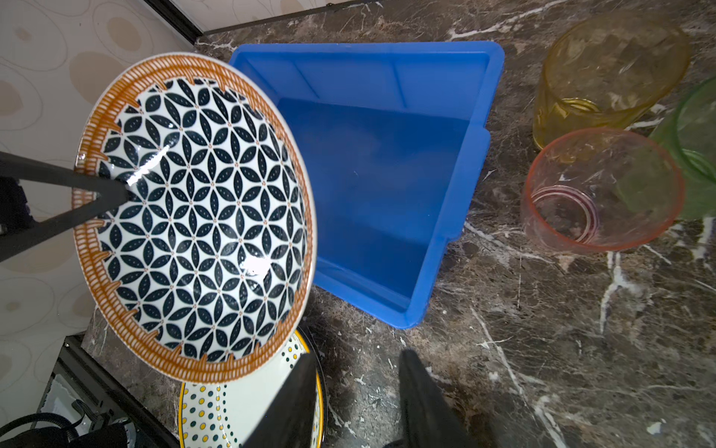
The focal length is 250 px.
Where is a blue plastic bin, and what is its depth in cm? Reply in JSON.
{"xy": [384, 109], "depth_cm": 35.4}
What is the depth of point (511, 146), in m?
0.287
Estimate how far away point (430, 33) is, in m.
0.363
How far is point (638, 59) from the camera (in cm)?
20.1
